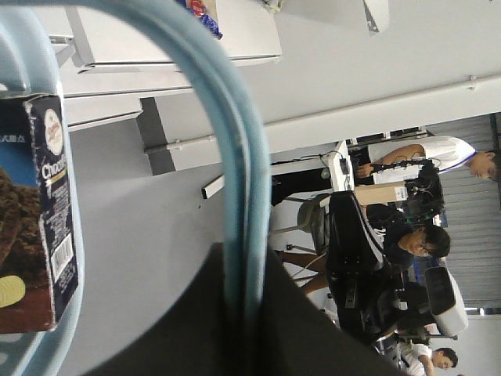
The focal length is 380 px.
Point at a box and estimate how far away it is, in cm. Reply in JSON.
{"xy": [39, 274], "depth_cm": 21.6}
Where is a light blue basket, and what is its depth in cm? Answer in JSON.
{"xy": [37, 354], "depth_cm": 22.6}
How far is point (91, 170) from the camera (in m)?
1.37
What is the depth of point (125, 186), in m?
1.51
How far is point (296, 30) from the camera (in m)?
1.31
